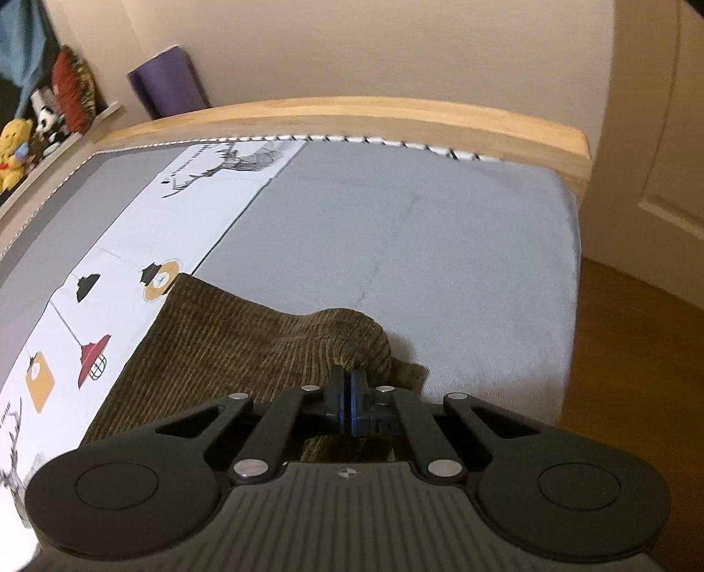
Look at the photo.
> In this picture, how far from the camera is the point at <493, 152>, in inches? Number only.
13.9
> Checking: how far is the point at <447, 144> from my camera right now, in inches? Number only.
14.7
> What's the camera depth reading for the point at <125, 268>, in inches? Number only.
14.6
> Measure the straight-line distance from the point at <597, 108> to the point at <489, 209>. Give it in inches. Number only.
22.1
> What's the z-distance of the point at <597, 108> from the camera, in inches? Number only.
19.2
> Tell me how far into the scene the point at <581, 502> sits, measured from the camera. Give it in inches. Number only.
1.6
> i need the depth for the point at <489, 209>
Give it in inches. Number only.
12.0
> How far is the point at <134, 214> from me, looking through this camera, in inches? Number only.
17.9
